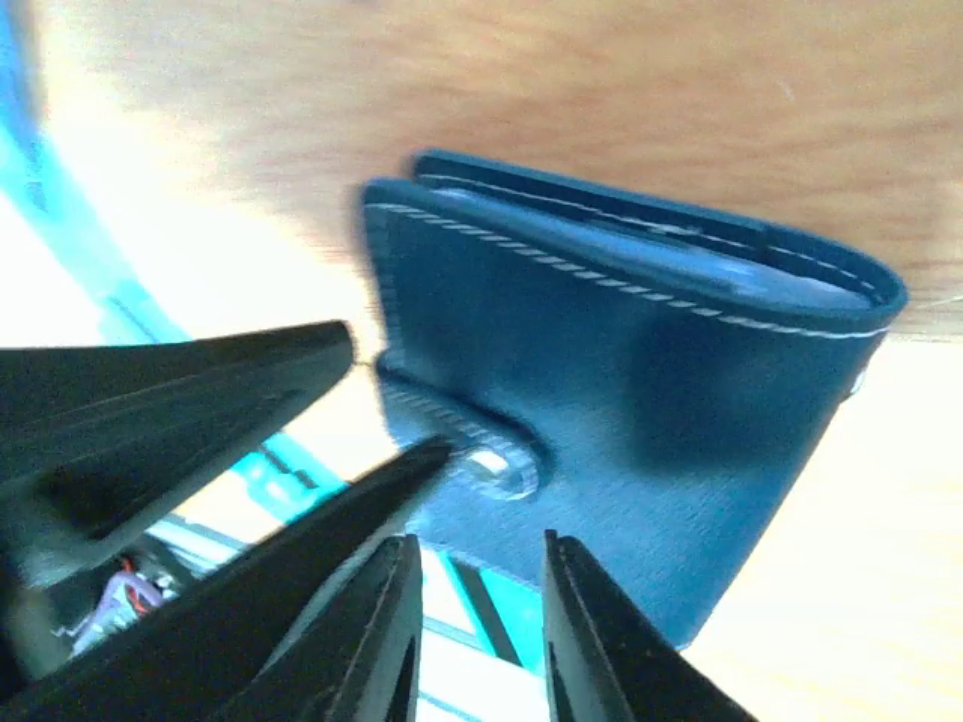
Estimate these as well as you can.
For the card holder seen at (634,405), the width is 74 mm.
